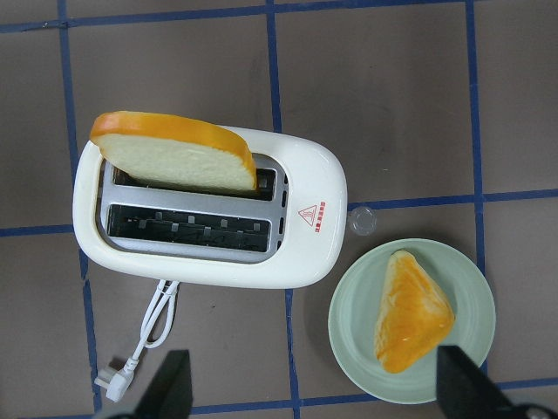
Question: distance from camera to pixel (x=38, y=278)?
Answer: About 49.5 centimeters

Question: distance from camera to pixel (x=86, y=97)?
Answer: About 48.2 centimeters

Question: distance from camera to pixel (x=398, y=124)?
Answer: About 49.0 centimeters

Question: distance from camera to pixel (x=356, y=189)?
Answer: About 49.4 centimeters

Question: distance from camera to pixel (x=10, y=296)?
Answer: About 49.6 centimeters

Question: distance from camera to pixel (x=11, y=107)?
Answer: About 48.1 centimeters

